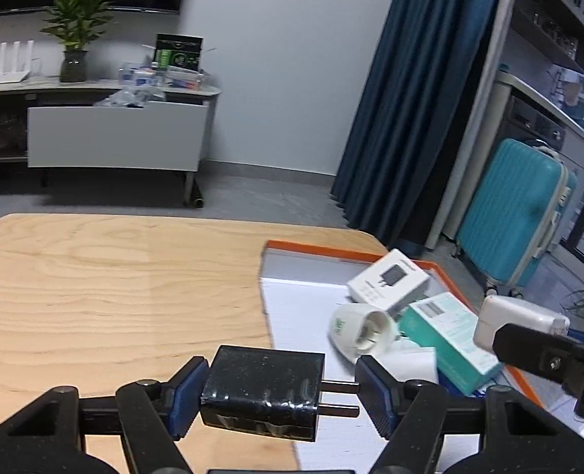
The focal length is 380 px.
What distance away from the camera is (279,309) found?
14.67 inches

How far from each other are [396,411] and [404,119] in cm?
140.2

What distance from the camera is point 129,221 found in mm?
461

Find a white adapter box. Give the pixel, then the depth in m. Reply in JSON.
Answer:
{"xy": [389, 281], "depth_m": 0.395}

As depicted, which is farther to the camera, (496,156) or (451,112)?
(496,156)

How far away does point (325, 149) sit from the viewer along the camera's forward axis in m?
1.838

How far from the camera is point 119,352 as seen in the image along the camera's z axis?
0.891ft

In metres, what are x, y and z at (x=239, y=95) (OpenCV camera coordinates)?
(-0.228, -0.630, 1.586)

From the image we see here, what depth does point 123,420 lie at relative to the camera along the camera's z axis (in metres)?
0.074

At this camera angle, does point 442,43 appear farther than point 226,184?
No

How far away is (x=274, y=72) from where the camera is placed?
5.138ft

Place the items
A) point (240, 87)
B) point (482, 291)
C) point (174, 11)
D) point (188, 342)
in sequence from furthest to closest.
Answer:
point (240, 87) > point (482, 291) > point (174, 11) > point (188, 342)

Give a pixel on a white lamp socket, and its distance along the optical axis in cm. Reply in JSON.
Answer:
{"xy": [361, 330], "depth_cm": 30.5}

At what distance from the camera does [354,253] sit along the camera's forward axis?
419mm

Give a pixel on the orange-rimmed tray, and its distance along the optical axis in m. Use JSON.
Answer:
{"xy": [314, 250], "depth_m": 0.409}

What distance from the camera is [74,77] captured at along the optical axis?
3.637ft

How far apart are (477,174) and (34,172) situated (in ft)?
6.470

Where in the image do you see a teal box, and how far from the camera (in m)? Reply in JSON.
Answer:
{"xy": [449, 334], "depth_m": 0.296}

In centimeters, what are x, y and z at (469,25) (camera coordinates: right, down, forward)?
(59.8, -73.8, 104.3)

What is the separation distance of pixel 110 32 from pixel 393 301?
4.962 ft

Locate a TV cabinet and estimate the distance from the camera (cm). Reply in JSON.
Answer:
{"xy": [114, 136], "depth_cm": 106.8}

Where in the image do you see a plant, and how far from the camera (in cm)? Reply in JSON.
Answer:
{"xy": [73, 30], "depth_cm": 102.1}

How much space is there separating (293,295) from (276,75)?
1417mm
